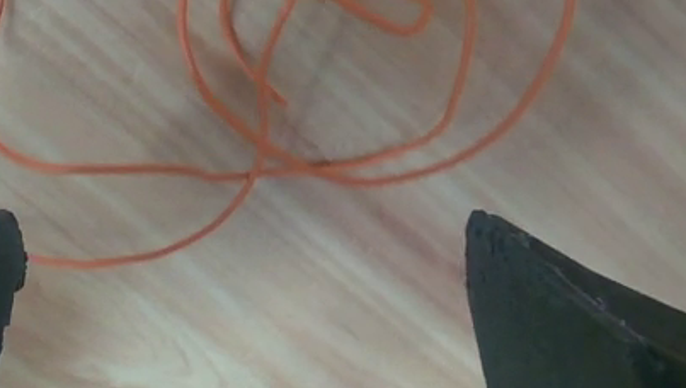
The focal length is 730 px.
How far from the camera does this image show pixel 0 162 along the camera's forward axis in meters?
0.186

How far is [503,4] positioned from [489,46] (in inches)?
0.41

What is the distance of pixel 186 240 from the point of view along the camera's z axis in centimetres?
20.1

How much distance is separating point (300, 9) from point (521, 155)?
68 mm

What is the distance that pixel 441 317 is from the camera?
21.7 cm

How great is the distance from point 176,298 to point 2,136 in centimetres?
6.7

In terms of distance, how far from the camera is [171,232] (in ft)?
0.653

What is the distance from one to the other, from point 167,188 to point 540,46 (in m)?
0.101

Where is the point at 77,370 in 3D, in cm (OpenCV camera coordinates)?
(-8.3, 5.5, 22.2)

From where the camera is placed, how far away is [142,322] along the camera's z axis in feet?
0.703

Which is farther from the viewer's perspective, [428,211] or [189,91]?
[428,211]

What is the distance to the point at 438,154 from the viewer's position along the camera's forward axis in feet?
0.628

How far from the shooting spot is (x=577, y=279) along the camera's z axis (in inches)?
4.28

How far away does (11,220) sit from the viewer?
0.138 m

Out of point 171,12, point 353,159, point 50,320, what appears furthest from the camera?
point 50,320

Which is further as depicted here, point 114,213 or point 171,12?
point 114,213

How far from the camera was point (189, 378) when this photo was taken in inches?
8.87

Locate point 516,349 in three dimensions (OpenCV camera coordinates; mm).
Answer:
(27, 25, 122)

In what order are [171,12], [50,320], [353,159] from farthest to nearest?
[50,320]
[353,159]
[171,12]

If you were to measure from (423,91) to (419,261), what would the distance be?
5.1 cm

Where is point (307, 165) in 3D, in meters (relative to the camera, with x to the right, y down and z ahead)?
(-0.010, -0.008, 0.191)

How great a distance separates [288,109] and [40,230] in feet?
0.259
